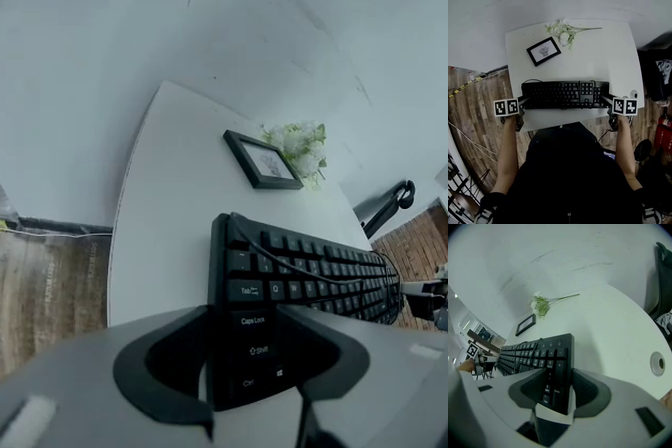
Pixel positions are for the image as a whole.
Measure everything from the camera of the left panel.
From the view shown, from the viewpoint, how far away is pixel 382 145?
458 mm

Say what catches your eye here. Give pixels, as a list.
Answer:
- keyboard (311, 273)

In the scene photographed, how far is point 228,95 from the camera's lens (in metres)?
0.324

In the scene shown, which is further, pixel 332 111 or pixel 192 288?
pixel 332 111

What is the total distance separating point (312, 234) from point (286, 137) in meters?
0.230

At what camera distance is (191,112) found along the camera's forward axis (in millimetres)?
253

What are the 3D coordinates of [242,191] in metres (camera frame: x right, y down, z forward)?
(0.024, -0.043, 0.210)

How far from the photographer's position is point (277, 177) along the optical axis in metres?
0.257

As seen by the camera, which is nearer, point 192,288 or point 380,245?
point 192,288

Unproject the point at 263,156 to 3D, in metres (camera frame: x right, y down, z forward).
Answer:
(0.068, -0.122, 0.274)

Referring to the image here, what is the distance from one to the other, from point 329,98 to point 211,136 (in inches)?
14.76

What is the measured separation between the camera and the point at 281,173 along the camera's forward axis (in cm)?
27.9

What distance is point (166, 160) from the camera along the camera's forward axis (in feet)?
0.561

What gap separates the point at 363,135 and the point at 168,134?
0.654 meters

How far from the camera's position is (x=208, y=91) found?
31.0 cm

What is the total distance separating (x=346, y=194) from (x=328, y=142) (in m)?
0.470

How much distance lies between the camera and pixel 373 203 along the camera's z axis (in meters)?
0.900

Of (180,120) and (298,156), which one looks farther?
(298,156)
